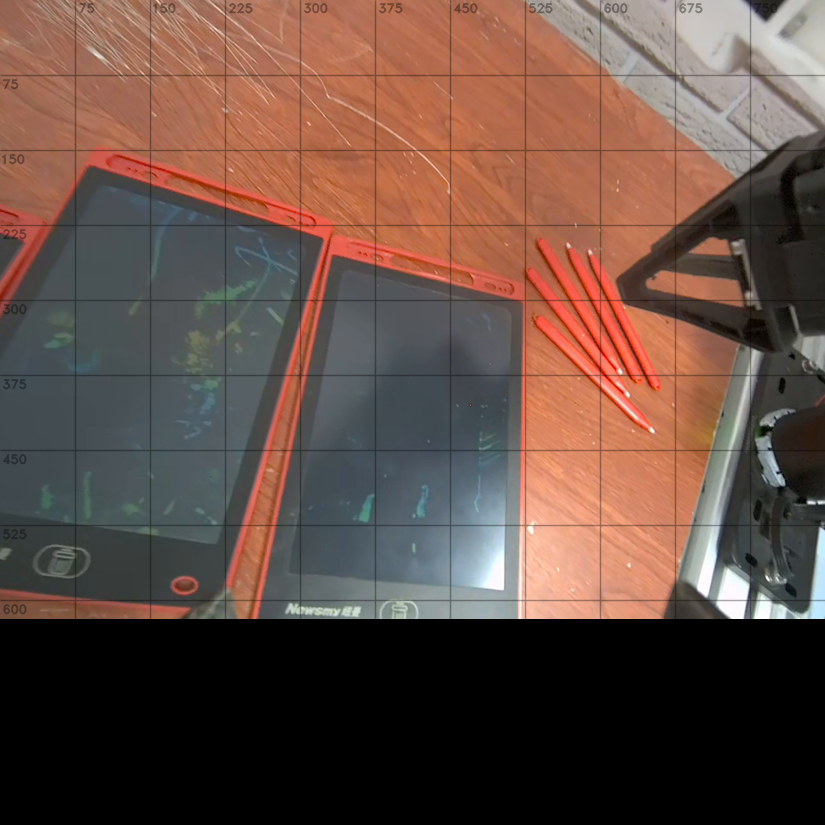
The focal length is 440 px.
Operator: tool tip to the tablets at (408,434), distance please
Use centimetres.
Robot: 16.9 centimetres from the fingertips.
